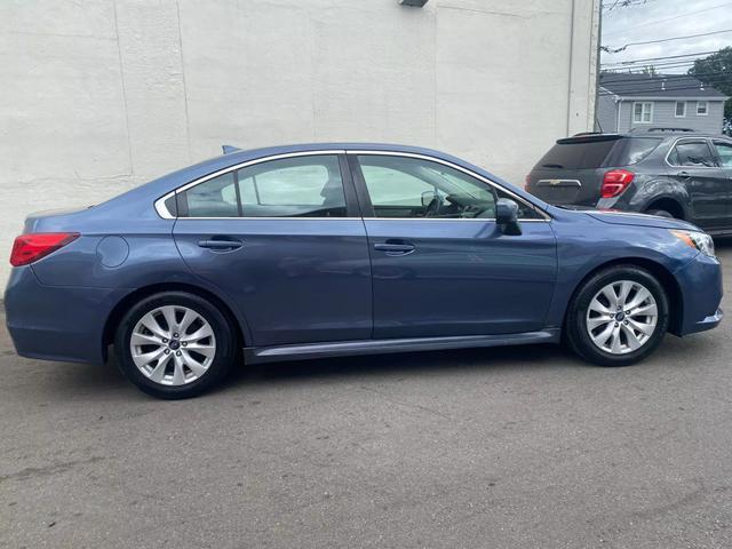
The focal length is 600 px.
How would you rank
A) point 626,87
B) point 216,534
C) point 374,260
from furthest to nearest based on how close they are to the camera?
point 626,87, point 374,260, point 216,534

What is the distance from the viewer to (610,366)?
432 cm

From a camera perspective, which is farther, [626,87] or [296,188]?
[626,87]

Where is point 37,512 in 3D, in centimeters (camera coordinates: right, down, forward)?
(-148, 108, 272)

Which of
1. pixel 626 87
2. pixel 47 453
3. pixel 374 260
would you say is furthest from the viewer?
pixel 626 87

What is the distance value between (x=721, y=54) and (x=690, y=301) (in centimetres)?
8392

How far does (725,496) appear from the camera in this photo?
2.73 metres

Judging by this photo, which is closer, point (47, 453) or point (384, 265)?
point (47, 453)

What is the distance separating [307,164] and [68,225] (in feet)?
5.08

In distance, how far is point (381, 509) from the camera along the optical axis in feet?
8.85

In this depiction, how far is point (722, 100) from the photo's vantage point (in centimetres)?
4422

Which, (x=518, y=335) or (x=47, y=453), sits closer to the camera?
(x=47, y=453)

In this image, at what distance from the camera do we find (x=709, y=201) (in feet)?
25.6

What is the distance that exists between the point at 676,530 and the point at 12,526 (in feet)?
9.29

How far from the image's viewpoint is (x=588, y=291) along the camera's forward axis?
420 centimetres

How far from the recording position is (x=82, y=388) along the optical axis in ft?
13.8

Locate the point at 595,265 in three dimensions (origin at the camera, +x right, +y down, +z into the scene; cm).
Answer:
(159, -6, 419)

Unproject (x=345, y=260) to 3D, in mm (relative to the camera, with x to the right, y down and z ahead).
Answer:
(-130, -93, 3912)

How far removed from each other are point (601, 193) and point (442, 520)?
5.58m

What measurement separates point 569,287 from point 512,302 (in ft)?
1.34

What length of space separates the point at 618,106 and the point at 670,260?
43.8 m

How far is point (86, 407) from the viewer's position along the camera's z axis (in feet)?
12.7

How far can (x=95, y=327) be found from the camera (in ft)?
12.2
